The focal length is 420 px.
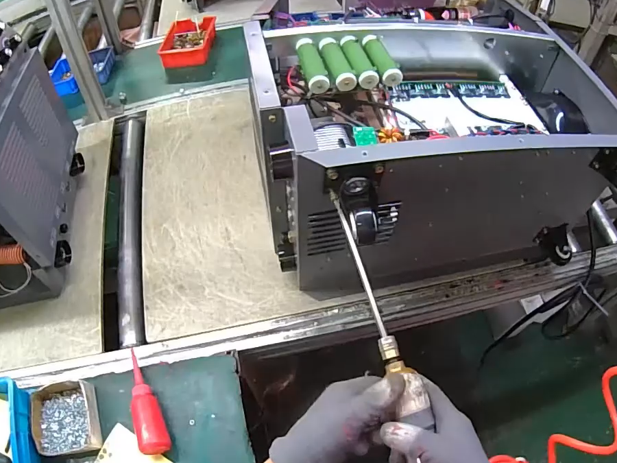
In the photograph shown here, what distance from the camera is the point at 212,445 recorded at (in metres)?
0.541

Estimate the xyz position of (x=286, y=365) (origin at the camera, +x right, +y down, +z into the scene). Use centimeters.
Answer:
(-6.0, 35.0, 106.4)

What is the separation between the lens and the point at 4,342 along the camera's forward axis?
630 mm

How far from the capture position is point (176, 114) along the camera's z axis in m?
0.950

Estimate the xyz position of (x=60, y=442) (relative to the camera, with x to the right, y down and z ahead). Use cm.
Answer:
(-39.0, 30.8, 50.6)

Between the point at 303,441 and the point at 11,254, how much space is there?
0.606 m

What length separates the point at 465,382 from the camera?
1380mm

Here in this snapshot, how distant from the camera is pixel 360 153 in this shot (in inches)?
17.14

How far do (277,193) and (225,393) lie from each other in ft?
0.978

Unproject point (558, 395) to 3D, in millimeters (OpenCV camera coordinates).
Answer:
(971, 610, 1333)

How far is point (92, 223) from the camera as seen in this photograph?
77.8 centimetres

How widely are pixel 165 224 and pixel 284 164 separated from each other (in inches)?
15.55

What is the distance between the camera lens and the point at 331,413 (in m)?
0.351

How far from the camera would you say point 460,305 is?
716 millimetres

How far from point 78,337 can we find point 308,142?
0.534 m

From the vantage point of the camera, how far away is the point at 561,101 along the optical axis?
0.662 meters
